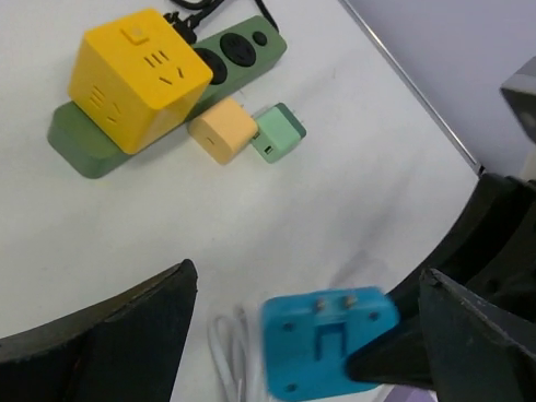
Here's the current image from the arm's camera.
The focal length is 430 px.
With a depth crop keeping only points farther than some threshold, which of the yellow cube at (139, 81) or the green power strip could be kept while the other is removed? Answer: the green power strip
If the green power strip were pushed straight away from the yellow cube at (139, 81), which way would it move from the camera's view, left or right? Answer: right
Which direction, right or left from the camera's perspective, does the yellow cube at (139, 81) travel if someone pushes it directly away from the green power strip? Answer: left
